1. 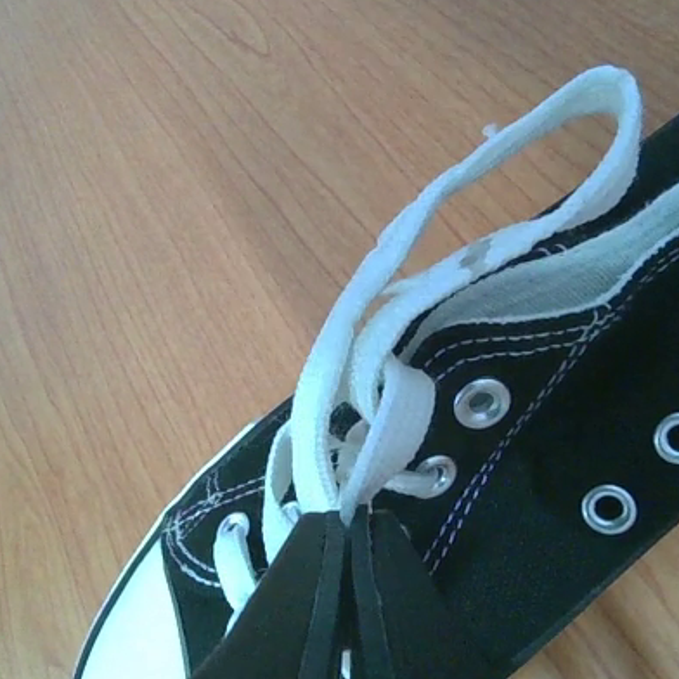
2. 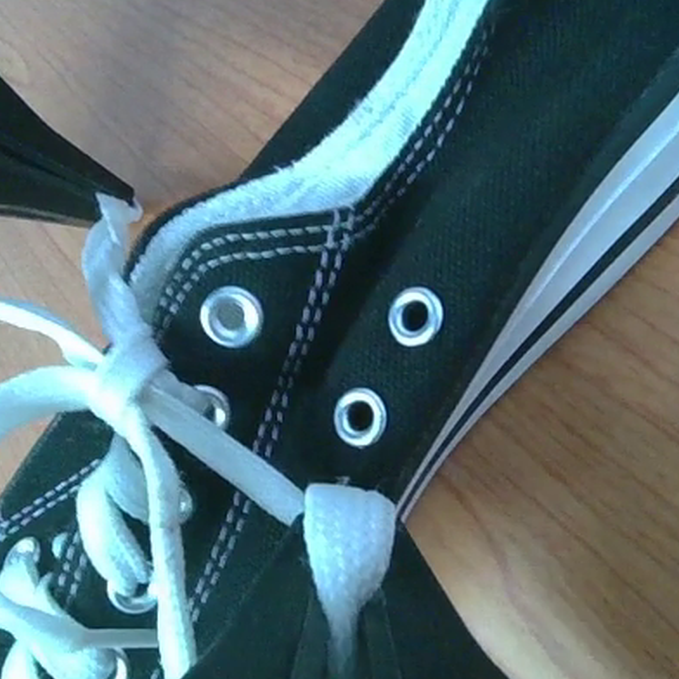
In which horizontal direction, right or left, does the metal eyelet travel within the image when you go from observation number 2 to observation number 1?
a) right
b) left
a
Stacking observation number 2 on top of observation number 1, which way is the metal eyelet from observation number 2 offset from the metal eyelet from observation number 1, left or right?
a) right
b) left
b
